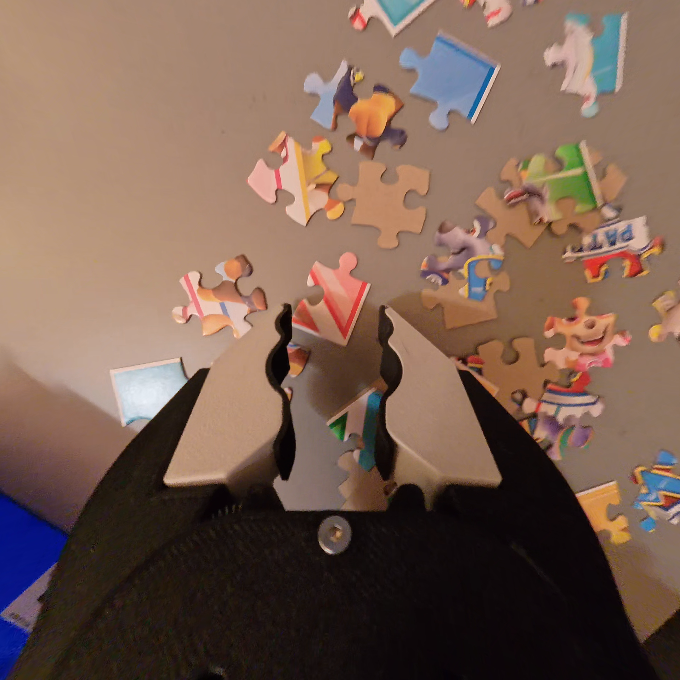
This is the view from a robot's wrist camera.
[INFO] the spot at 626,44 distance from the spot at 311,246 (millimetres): 202
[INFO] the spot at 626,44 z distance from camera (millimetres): 154
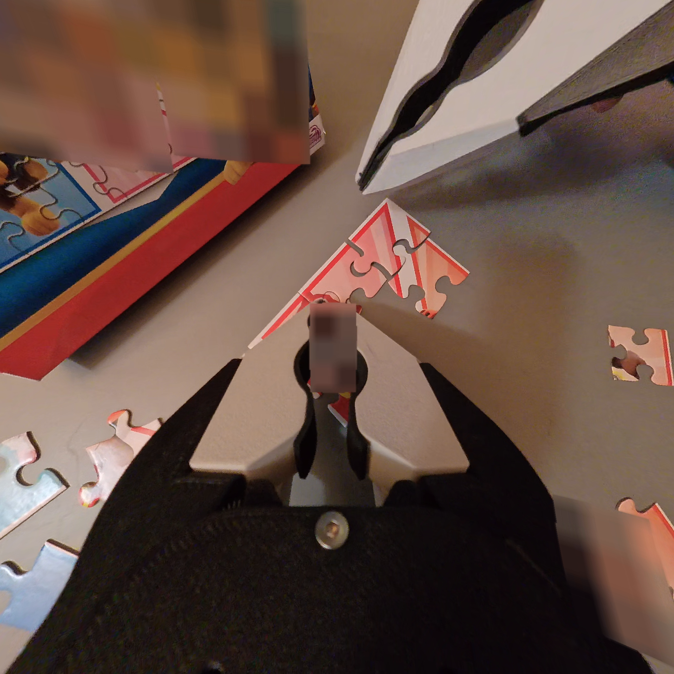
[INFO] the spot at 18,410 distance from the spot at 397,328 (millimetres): 190
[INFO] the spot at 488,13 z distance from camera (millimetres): 93
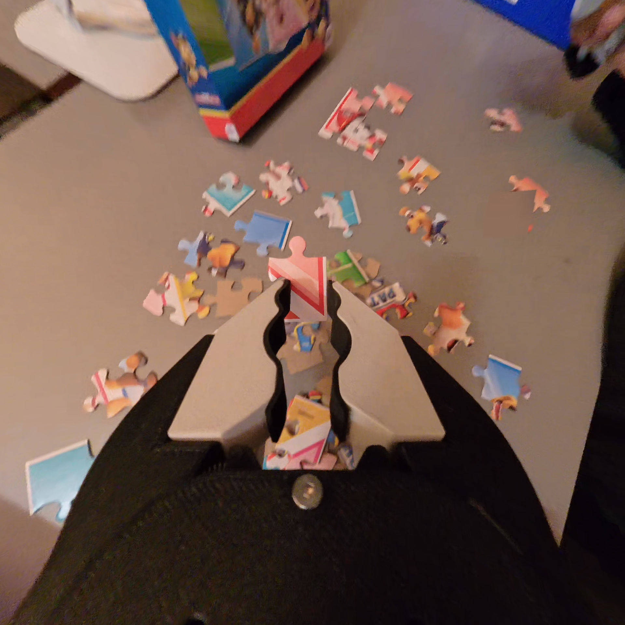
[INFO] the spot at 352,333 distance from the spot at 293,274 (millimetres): 68
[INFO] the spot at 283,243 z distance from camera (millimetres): 243
